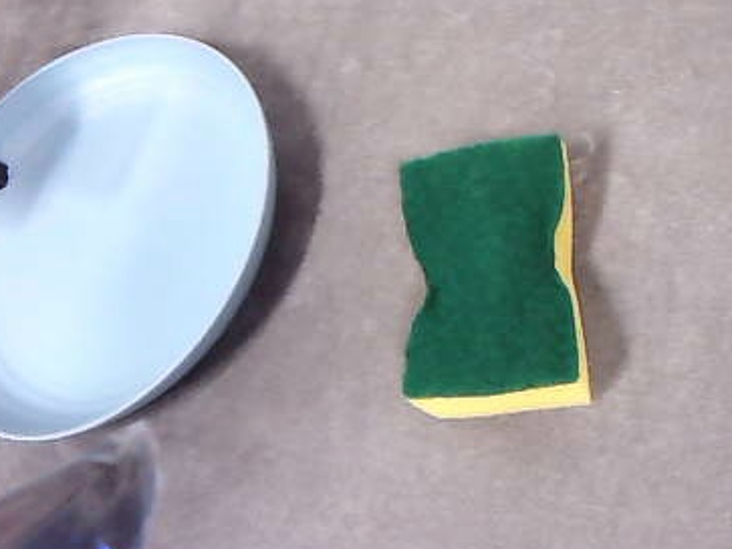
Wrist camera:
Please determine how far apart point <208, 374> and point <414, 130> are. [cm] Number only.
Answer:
14.2
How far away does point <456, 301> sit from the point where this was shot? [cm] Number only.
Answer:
33.7
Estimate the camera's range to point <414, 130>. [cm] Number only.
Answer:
41.2
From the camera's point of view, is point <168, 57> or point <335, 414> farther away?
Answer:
point <168, 57>
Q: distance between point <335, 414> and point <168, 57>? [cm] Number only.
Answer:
19.7
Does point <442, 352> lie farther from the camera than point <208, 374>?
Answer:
no
